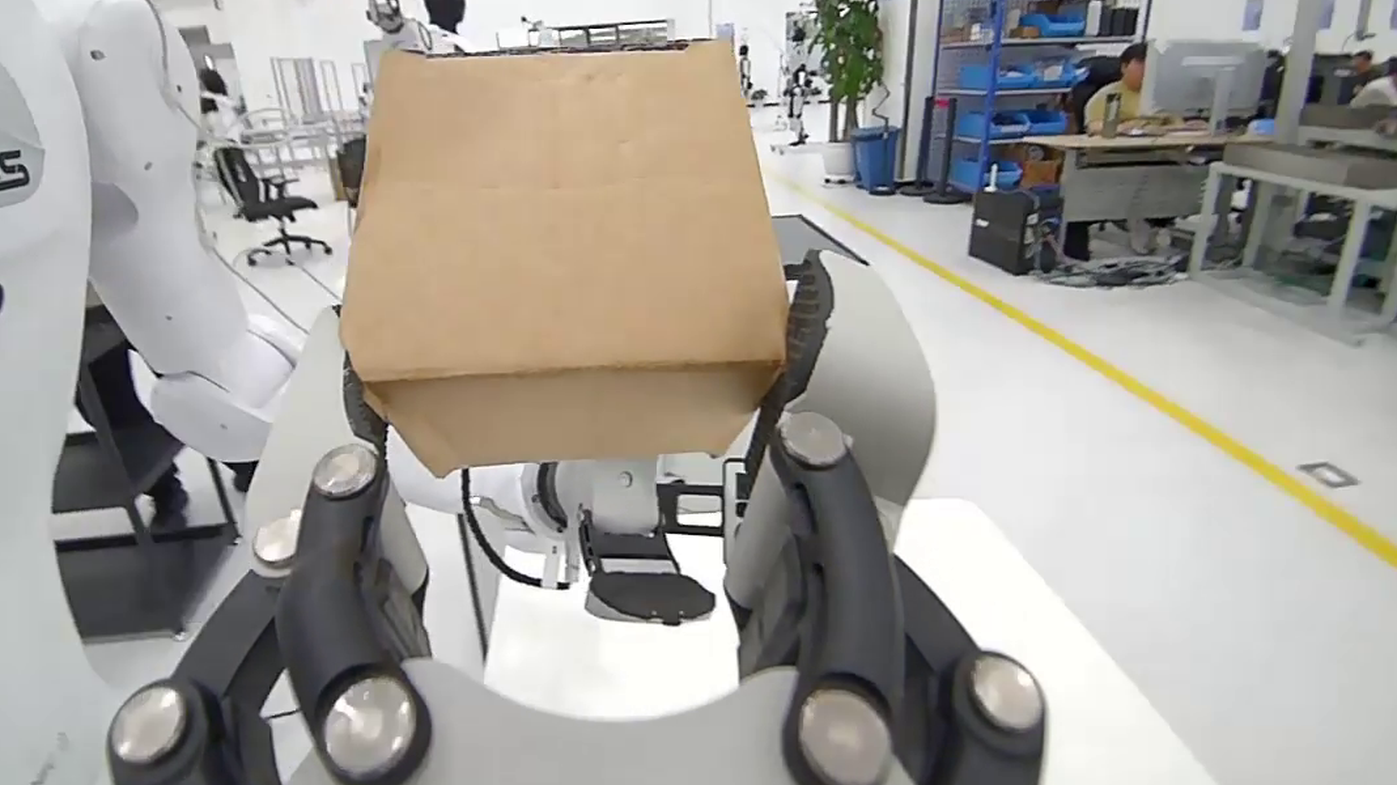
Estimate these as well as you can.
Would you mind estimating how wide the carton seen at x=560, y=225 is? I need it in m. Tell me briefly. The breadth of the carton seen at x=560, y=225 is about 0.076 meters.
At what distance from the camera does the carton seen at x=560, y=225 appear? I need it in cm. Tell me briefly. From where the picture was taken, the carton seen at x=560, y=225 is about 11.4 centimeters away.
